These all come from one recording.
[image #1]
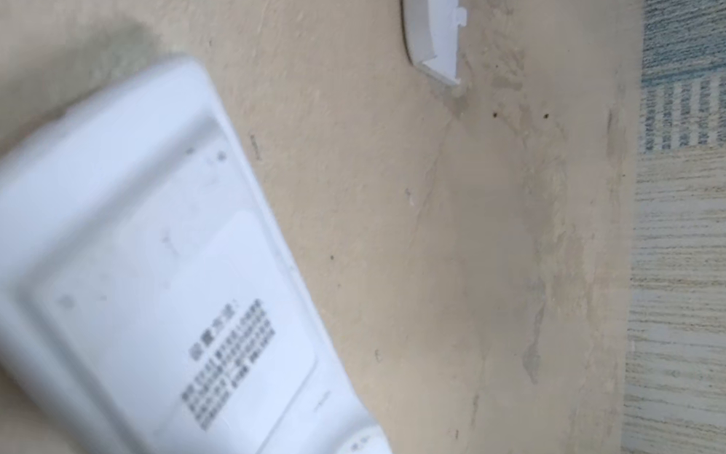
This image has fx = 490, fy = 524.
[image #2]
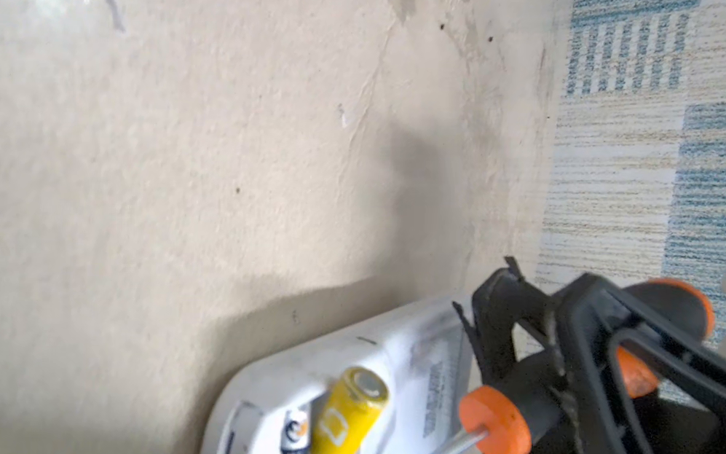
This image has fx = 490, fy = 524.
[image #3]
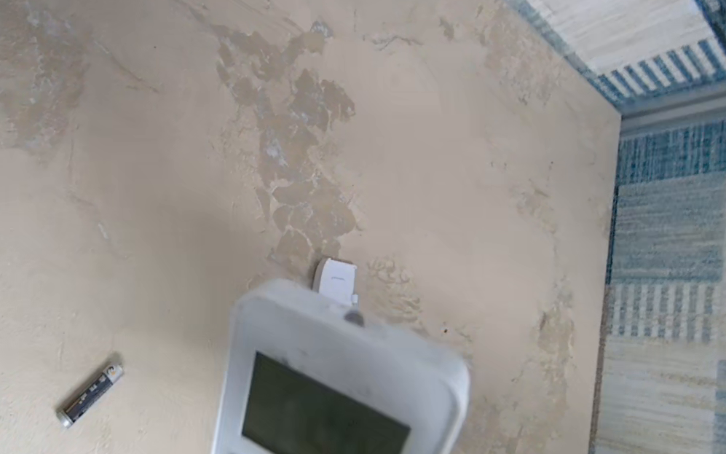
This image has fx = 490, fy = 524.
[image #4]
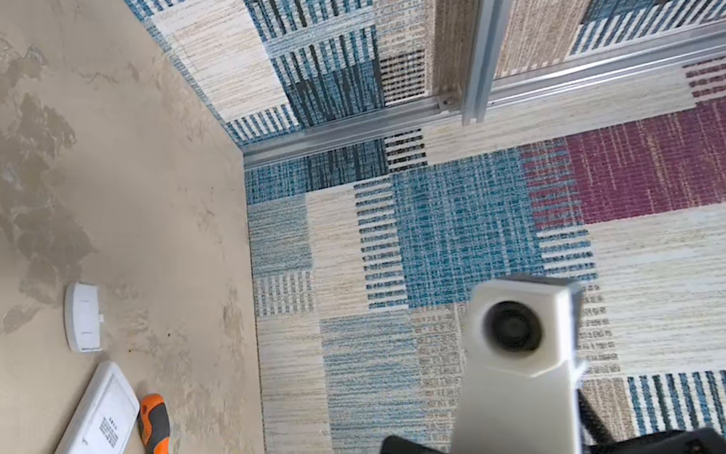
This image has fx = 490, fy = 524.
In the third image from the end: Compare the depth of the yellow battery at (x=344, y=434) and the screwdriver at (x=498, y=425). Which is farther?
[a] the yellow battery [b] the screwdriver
b
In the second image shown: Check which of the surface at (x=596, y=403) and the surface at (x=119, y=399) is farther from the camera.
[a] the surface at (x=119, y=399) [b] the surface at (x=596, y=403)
b
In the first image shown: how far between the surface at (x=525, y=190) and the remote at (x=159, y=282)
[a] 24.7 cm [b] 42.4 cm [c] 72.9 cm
a
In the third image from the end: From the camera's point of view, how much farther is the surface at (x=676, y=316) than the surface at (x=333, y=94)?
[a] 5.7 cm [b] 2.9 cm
b
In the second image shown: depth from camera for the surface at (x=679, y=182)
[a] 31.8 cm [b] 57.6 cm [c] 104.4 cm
b
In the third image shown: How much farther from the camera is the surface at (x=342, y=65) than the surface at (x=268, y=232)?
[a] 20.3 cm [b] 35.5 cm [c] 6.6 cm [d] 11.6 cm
c
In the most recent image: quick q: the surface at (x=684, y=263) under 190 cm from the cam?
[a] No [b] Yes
b
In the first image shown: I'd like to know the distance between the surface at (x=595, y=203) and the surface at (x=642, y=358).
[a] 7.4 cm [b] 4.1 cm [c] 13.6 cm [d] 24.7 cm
d
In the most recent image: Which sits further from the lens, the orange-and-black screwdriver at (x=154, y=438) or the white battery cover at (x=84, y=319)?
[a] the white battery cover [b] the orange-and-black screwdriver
b
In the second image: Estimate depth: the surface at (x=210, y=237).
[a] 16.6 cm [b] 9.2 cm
b
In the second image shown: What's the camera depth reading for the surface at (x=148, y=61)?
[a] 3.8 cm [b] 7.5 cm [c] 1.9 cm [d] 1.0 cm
b
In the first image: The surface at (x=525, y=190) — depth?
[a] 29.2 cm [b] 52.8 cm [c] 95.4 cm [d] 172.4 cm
a
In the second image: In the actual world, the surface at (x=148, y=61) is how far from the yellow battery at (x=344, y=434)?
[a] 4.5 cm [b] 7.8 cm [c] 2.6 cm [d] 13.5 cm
b
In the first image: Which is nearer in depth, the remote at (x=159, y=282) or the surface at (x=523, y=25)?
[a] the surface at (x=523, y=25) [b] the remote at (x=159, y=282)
b
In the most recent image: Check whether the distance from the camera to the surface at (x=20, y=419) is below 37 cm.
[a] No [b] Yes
b
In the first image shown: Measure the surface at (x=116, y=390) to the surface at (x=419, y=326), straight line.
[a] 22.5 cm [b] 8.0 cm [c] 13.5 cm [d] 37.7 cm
c
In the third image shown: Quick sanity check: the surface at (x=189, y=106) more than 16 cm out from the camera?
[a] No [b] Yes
b
